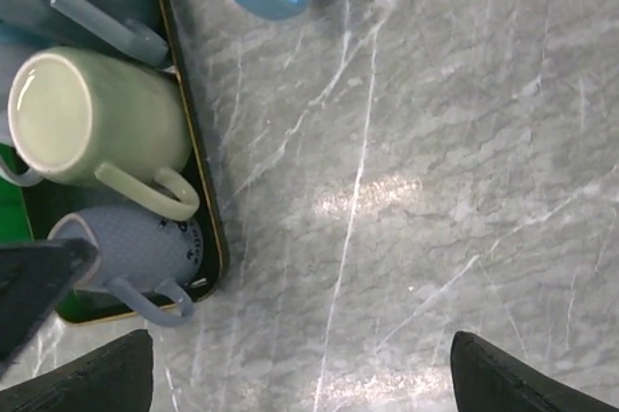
With the camera's leftward direction counted as positive, is the sideways correction the gripper needs to line up with the grey mug at column 151, row 254 negative or positive? Format: JSON
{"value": "positive"}
When laying out callouts, which side of the pale green mug at column 94, row 118, left or right, is farther from the gripper? Format: JSON
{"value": "left"}
